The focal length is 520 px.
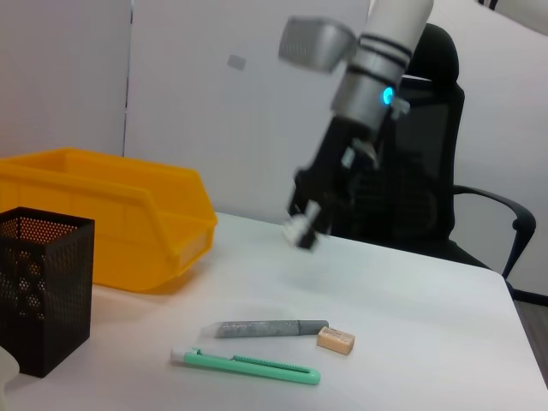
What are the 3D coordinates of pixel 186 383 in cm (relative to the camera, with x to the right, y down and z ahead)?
(-6.5, 14.0, 41.7)

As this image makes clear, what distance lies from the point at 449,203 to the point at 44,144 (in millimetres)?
1489

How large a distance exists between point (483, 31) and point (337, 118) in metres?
1.953

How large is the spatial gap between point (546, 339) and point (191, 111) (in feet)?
6.873

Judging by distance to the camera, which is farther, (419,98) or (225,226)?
(419,98)

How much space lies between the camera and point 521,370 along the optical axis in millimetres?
511

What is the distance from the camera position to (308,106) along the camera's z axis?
34.18 inches

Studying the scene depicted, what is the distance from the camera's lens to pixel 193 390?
41.0 cm

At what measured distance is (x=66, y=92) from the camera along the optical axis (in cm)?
74.4

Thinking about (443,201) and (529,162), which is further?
(529,162)

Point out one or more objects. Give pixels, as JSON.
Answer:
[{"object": "white paper ball", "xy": [300, 234]}]

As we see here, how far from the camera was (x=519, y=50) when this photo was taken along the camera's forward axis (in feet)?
7.210

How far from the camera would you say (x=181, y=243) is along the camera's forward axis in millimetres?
553

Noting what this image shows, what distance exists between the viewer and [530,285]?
252.5 cm

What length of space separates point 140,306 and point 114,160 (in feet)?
0.683

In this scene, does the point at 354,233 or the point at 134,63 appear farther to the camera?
the point at 354,233

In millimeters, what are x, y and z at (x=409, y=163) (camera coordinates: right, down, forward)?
(504, -159, 1863)

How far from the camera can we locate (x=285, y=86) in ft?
2.847
